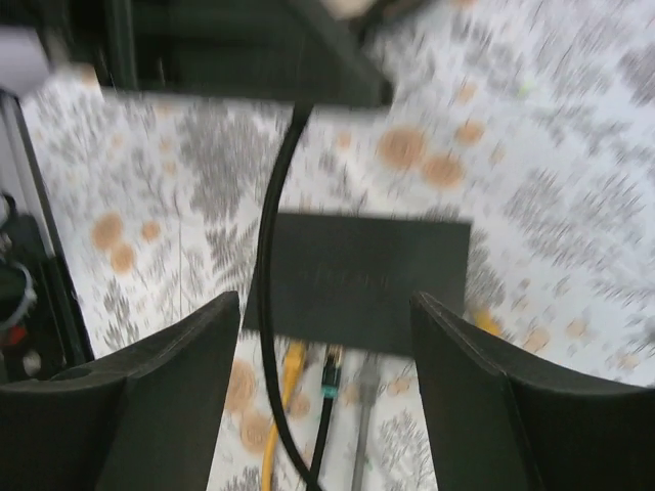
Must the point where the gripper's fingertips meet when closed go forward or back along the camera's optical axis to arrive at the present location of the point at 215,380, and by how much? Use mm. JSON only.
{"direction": "back", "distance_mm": 32}

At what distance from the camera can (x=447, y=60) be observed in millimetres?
346

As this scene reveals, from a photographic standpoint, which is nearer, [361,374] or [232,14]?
[232,14]

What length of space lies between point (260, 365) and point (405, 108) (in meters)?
0.246

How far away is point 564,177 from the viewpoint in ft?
0.953

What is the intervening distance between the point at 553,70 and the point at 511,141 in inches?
2.74

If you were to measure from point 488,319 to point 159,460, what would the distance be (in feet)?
0.777

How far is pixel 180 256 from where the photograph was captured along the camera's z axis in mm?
372

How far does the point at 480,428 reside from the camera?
80 millimetres

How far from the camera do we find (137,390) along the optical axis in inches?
2.77

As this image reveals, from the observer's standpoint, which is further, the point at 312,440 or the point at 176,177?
the point at 176,177

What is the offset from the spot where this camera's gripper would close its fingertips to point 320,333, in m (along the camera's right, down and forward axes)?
(-0.004, 0.041, 0.137)

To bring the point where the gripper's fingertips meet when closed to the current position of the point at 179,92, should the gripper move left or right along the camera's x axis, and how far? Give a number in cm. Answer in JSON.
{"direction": "left", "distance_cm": 4.8}

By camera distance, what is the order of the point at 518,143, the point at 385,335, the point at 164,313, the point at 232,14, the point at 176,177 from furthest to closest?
the point at 176,177
the point at 164,313
the point at 518,143
the point at 385,335
the point at 232,14

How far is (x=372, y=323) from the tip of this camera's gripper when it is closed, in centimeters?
13.5

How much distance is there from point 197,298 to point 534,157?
0.299m

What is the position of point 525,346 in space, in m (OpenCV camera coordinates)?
(0.132, 0.065, 0.268)

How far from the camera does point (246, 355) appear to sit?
1.068 feet

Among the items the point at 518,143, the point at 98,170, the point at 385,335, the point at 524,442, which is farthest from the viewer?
the point at 98,170

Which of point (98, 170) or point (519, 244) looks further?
point (98, 170)

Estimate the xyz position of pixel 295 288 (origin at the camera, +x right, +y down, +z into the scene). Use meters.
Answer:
(-0.024, 0.029, 0.302)

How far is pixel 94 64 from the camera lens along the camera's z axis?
127mm

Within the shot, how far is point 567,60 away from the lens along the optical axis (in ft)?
1.031

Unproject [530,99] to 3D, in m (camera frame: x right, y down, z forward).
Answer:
(0.160, -0.119, 0.315)

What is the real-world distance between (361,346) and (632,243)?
0.636 feet

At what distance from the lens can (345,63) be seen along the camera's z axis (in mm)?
119

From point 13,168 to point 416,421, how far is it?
0.532 m
